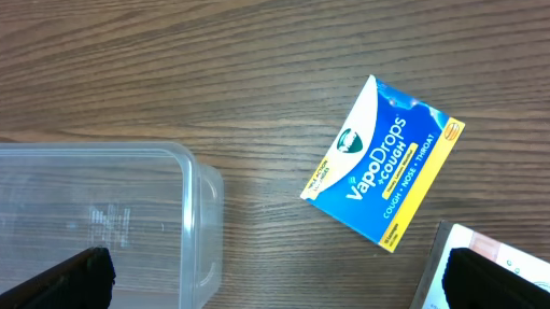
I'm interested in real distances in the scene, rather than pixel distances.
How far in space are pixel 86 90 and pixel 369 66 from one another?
0.910ft

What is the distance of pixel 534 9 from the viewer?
28.8 centimetres

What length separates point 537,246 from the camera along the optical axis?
0.271 meters

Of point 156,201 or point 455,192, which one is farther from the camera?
point 156,201

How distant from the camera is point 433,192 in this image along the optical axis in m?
0.287

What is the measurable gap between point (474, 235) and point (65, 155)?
290 millimetres

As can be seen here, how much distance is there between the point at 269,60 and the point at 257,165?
9.7 centimetres

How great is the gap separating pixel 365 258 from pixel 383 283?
24 mm

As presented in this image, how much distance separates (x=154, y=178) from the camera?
32.6 cm

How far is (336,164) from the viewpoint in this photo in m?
0.271

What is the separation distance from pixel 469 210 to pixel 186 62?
281 mm

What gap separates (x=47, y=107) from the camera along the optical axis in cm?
35.3

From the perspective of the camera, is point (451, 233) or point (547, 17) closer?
point (451, 233)

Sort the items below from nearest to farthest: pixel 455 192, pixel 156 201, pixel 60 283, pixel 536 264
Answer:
pixel 60 283 → pixel 536 264 → pixel 455 192 → pixel 156 201

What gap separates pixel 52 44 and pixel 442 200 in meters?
0.409

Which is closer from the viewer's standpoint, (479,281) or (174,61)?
(479,281)

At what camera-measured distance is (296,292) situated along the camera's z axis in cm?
29.7

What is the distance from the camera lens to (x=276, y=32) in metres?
0.322

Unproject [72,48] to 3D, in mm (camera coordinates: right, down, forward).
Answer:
(-211, -110, 356)

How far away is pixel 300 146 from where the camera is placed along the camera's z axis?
1.010 ft

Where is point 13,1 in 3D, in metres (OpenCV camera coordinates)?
(-0.290, -0.169, 0.375)

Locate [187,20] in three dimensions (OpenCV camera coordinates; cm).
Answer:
(-8.6, -13.2, 33.8)

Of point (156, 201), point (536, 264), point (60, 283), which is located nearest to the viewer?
point (60, 283)
